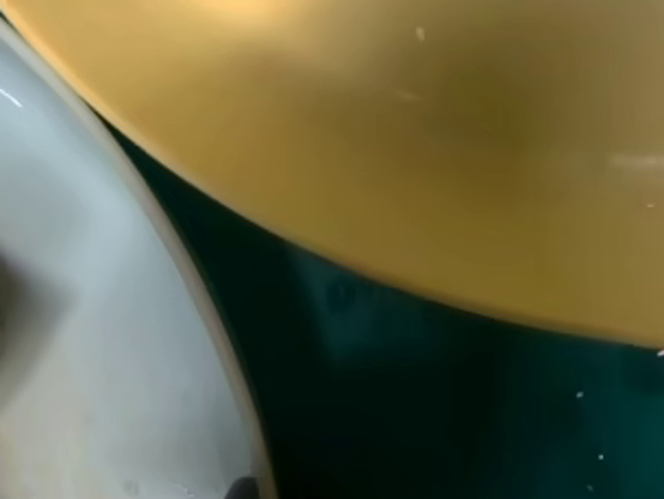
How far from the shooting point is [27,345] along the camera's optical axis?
0.341 feet

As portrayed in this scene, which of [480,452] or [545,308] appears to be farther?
[480,452]

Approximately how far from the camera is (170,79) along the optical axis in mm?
80

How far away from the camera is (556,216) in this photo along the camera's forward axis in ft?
0.269

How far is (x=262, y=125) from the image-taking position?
3.23 inches

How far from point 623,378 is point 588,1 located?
46 mm

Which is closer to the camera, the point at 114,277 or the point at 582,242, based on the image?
the point at 582,242

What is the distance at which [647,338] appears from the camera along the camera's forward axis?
0.071 meters

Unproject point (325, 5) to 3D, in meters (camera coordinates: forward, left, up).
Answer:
(0.088, 0.001, 0.030)

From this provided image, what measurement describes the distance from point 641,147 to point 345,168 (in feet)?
0.113

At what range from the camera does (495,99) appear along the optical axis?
0.087 metres

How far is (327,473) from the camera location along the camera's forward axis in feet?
0.329

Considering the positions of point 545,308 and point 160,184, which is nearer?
point 545,308

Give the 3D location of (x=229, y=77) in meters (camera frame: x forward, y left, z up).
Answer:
(0.085, 0.013, 0.021)

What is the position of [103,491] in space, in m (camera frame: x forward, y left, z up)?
(0.105, 0.035, -0.037)

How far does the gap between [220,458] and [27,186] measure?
1.92 inches

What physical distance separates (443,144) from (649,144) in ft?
0.077

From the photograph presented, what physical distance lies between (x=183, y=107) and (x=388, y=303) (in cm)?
3.7

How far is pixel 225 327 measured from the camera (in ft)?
0.317

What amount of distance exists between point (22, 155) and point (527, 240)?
2.79 inches

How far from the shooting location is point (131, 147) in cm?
9.6
